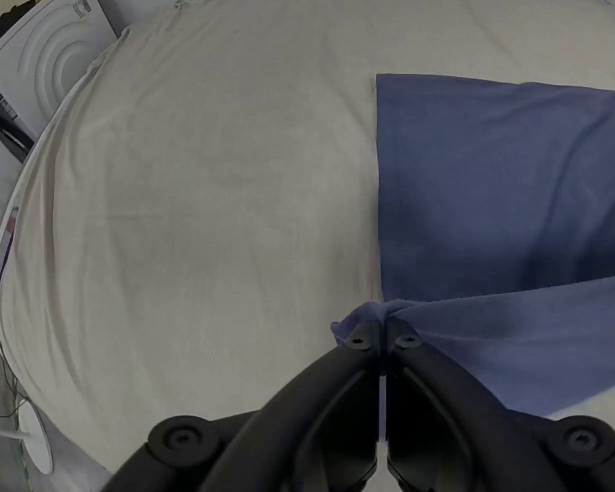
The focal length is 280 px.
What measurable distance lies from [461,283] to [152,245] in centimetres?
28.9

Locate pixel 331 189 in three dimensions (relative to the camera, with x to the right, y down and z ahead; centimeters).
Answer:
(2.0, -4.9, 24.6)

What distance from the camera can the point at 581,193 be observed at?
18.0 centimetres

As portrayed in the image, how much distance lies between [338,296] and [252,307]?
69 millimetres

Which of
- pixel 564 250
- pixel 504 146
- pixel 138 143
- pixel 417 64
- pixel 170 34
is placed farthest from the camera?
pixel 170 34

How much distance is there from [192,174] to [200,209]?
4.9cm

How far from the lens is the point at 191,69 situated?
40.1 cm

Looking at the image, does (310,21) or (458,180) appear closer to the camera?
(458,180)

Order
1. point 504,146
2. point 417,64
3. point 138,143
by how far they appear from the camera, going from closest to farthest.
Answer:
point 504,146 < point 417,64 < point 138,143

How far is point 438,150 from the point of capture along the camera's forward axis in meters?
0.234

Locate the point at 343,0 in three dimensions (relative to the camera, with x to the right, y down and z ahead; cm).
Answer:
(4.2, -47.4, 41.3)

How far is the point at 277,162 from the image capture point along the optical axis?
0.893 feet

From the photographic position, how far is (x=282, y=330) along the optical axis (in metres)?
0.216

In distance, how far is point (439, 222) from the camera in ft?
0.687

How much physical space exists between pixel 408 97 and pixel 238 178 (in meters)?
0.201

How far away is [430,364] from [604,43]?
0.688 metres

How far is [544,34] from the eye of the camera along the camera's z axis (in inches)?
10.58

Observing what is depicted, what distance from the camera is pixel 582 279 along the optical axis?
15.9 cm

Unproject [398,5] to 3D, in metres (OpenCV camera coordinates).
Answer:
(0.142, -0.433, 0.369)

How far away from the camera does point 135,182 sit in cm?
32.0

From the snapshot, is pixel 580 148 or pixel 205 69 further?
pixel 205 69

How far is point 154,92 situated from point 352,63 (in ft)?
1.098

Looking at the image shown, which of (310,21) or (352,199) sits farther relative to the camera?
(310,21)
